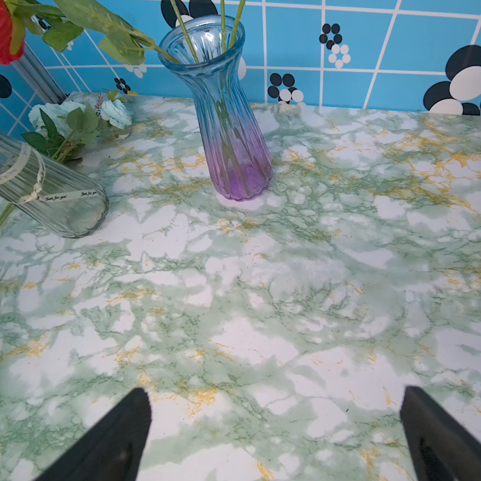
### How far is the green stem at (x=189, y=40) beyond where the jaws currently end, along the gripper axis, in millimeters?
335 millimeters forward.

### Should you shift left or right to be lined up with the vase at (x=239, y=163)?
I'd say left.

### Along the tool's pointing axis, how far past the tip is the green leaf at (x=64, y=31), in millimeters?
About 273 millimeters along the axis.

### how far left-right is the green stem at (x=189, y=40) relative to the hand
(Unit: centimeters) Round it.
Maybe 10 centimeters to the left.

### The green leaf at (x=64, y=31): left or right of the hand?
Left, that's it.

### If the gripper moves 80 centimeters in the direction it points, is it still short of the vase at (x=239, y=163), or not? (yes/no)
no

